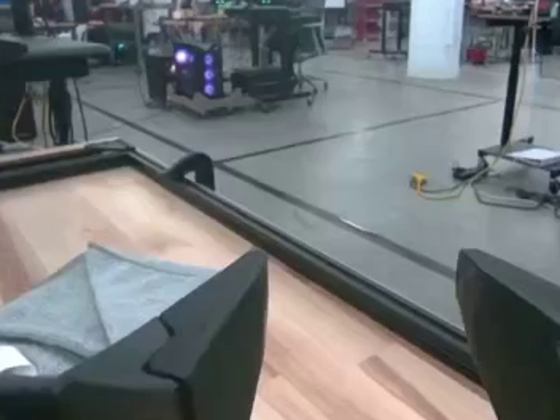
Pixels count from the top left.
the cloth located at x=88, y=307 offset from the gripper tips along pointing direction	25 cm
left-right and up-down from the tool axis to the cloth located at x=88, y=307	left 19 cm; down 18 cm
